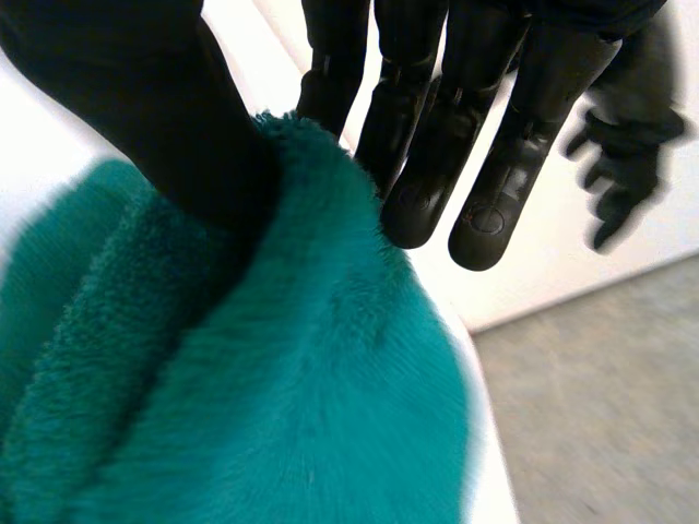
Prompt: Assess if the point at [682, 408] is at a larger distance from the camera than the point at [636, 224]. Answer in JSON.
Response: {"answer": false}

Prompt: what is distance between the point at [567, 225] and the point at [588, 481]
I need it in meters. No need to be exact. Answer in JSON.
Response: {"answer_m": 0.40}

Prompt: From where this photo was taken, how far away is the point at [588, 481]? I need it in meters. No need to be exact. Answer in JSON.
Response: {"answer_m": 0.62}

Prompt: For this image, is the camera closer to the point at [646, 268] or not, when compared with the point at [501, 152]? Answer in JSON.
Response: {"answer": false}

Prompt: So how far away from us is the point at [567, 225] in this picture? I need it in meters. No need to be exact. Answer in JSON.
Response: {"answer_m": 0.72}

